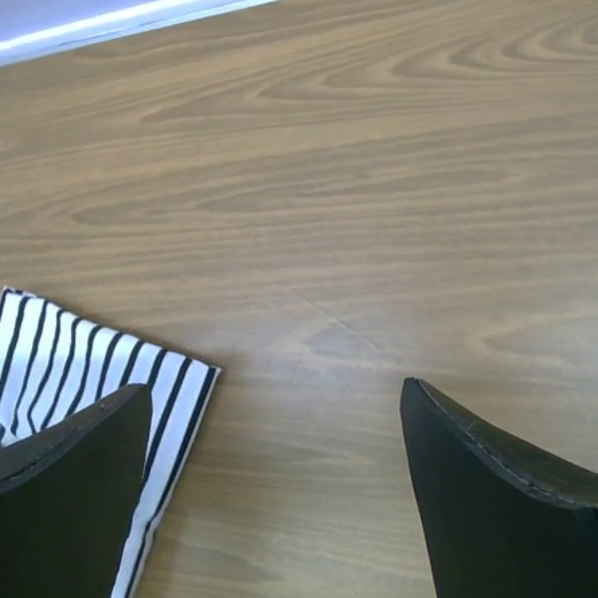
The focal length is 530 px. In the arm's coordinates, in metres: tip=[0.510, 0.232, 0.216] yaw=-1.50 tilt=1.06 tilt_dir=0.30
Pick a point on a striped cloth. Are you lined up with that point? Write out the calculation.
Striped cloth: pixel (53, 362)
Spot straight below the gripper: (400, 397)
Error right in the image ~ -0.258 m
Error up in the image ~ 0.030 m
Image right, in the arm's axes = (cos(yaw), sin(yaw)) = (cos(-1.50), sin(-1.50)) = (0.071, -0.997)
Image up, in the arm's axes = (-sin(yaw), cos(yaw)) = (0.997, 0.071)
Move = error right * image right + error up * image up = -0.258 * (0.071, -0.997) + 0.030 * (0.997, 0.071) = (0.012, 0.259) m
Target = tip + move = (0.510, 0.232) + (0.012, 0.259) = (0.522, 0.491) m
Length of the move = sqrt(0.012**2 + 0.259**2) = 0.259 m
Lined up (within 0.02 m)? 0.259 >= 0.02, so no
